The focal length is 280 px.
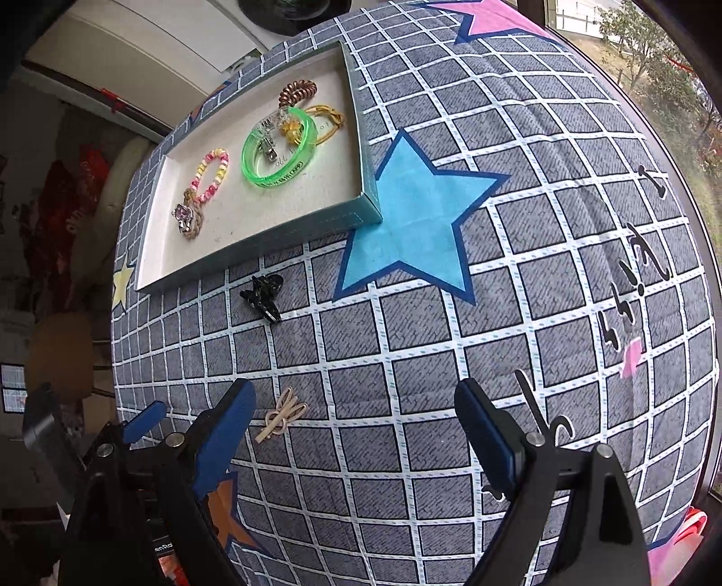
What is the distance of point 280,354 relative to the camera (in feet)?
0.640

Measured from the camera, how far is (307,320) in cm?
18.8

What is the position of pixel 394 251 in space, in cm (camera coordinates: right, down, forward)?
(2.6, -3.5, 16.9)

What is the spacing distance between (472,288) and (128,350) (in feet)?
1.485

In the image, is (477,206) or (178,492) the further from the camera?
(477,206)

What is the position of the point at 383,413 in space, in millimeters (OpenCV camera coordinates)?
(18, 64, 159)

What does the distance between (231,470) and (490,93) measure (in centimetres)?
38.9

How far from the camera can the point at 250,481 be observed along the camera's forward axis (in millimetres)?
196

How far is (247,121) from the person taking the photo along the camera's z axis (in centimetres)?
25.3

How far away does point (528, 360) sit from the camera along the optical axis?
12.9 centimetres

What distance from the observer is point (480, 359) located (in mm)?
141

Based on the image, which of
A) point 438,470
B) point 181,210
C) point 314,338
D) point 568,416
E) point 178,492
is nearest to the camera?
point 178,492

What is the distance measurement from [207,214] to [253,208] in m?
0.071

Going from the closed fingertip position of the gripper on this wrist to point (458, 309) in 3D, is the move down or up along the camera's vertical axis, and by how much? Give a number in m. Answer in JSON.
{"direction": "up", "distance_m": 0.036}

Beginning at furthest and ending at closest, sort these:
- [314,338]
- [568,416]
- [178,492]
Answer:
[314,338] → [568,416] → [178,492]

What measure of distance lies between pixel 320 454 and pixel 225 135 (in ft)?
1.166

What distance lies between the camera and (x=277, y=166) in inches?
8.49

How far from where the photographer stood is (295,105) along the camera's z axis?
0.725 ft

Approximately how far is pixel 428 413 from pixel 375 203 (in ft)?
0.422

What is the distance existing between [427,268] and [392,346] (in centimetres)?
5.1

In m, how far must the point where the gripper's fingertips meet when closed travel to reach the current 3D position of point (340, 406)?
0.051

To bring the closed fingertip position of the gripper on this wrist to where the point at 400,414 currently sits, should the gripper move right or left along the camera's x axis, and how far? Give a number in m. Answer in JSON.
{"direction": "right", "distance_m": 0.027}

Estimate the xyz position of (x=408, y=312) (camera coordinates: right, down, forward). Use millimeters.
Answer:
(32, 3, 161)

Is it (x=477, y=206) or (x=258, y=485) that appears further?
(x=258, y=485)

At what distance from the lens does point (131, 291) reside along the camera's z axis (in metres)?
0.331

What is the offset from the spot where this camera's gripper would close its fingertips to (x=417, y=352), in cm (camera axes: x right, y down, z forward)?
(3.6, -1.1, 2.7)
